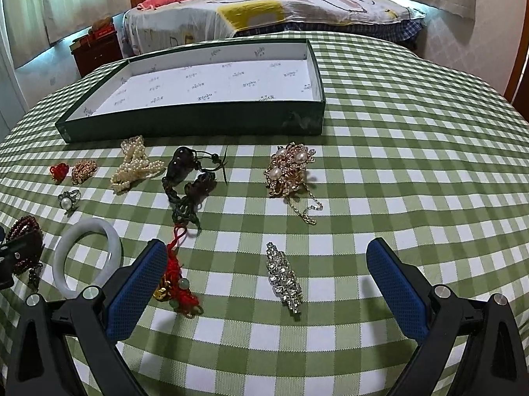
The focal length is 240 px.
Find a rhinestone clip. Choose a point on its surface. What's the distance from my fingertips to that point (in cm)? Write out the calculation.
Where the fingertips would meet: at (269, 240), depth ~ 12.9 cm
Rhinestone clip: at (284, 280), depth ~ 12.3 cm
Ahead = object depth - fingertip depth = 12.3 - 12.9 = -0.6 cm
Right of the fingertips ~ 0.8 cm
Down from the fingertips ~ 2.2 cm
Straight-line distance = sqrt(ahead**2 + right**2 + down**2) = sqrt((-0.6)**2 + 0.8**2 + 2.2**2) = 2.4 cm
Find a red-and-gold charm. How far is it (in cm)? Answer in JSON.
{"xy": [177, 280], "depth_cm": 11.7}
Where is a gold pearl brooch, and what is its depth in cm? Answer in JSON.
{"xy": [291, 172], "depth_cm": 17.1}
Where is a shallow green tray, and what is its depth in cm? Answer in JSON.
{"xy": [189, 122], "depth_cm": 21.2}
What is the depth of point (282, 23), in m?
0.662
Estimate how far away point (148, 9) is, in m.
1.530
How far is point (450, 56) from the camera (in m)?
1.131
